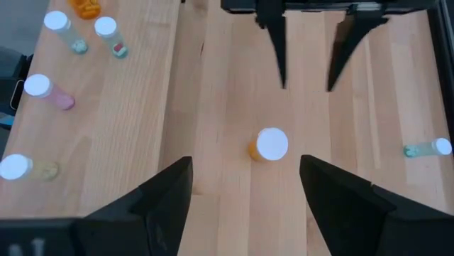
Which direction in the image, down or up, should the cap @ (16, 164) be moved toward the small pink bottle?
Up.
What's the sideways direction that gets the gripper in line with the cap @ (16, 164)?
Left.
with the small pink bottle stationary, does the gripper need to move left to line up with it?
Yes.
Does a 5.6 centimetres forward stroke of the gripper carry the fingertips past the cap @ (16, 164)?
No.
